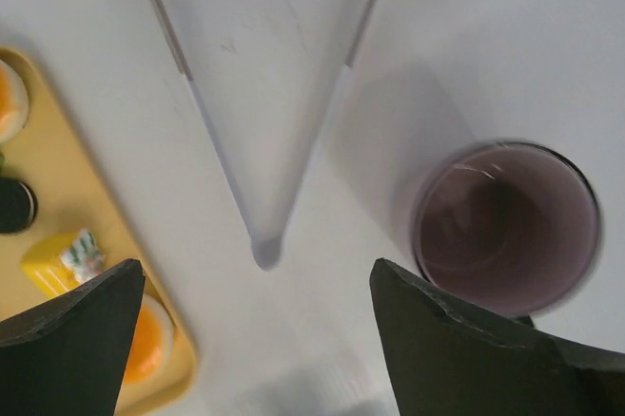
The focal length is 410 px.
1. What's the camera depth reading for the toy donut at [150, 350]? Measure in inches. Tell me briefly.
Maybe 11.2 inches.
